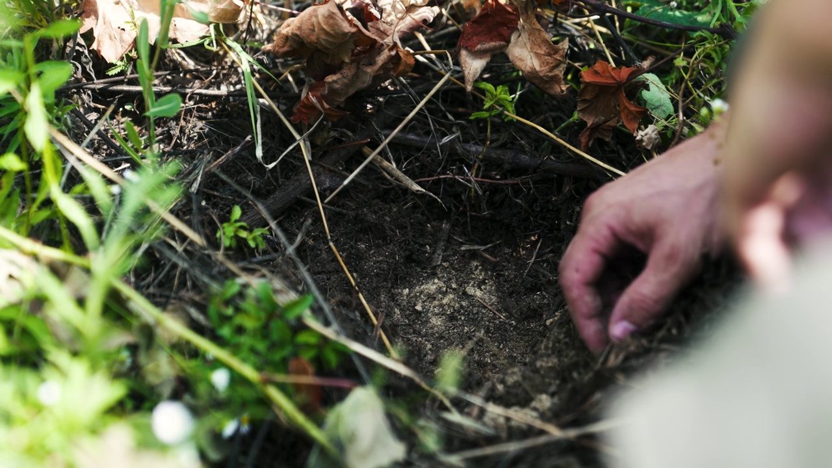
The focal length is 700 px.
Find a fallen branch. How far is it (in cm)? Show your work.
Location: (506, 156)
Endpoints: (383, 133), (606, 177)
Size in pixels = √((606 − 383)² + (177 − 133)²) = 227 px
Real size ≈ 16.4 cm
Depth = focal length × real size / size in pixels = 700 × 16.4 / 227 = 50.6 cm
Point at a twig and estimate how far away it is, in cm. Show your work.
Location: (177, 91)
Endpoints: (73, 86), (296, 95)
Size in pixels = √((296 − 73)² + (95 − 86)²) = 223 px
Real size ≈ 15.8 cm
Depth = focal length × real size / size in pixels = 700 × 15.8 / 223 = 49.6 cm
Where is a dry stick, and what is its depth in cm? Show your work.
Location: (324, 222)
Endpoints: (255, 80), (394, 357)
Size in pixels = √((394 − 255)² + (357 − 80)²) = 310 px
Real size ≈ 22.0 cm
Depth = focal length × real size / size in pixels = 700 × 22.0 / 310 = 49.7 cm
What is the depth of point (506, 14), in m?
0.482
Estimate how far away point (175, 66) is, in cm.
52.7
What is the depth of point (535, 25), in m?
0.480
